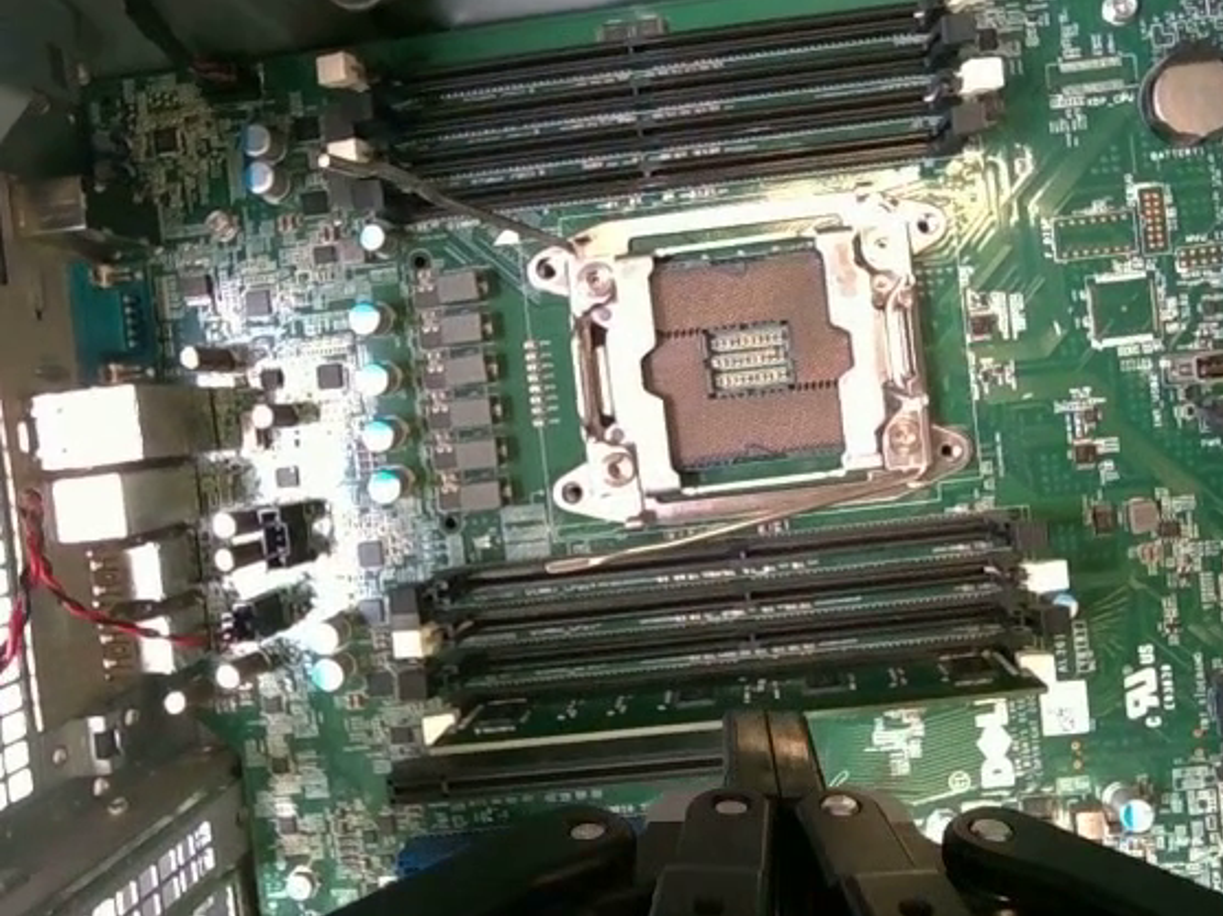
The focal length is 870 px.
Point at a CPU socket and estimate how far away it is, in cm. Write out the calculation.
Position in the image: (749, 345)
Opposite edges: (575, 379), (918, 340)
Apparent span = √((918 − 575)² + (379 − 340)²) = 345 px
Real span ≈ 8.3 cm
Distance from the camera = focal length × real span ÷ apparent span = 870 × 8.3 ÷ 345 = 20.9 cm
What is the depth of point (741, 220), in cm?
21.3
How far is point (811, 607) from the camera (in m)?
0.21
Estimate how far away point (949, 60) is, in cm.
20.2
